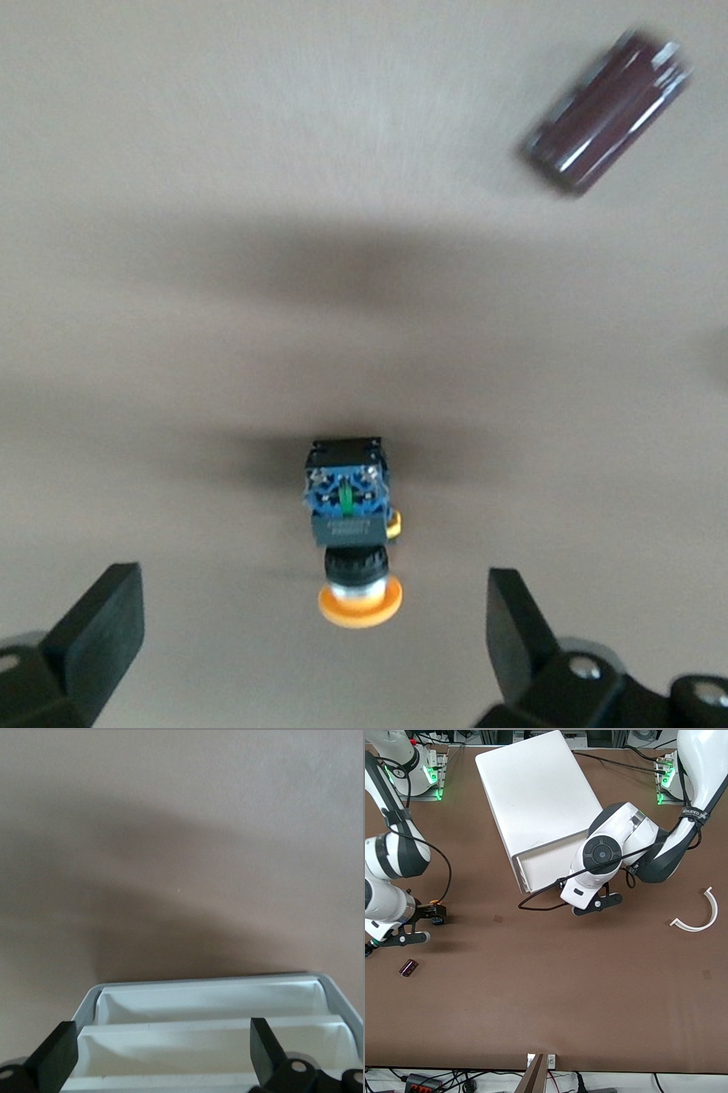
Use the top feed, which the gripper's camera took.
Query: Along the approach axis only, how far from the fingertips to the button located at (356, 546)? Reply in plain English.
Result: Something like 9.5 centimetres.
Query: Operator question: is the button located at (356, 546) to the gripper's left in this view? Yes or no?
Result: No.
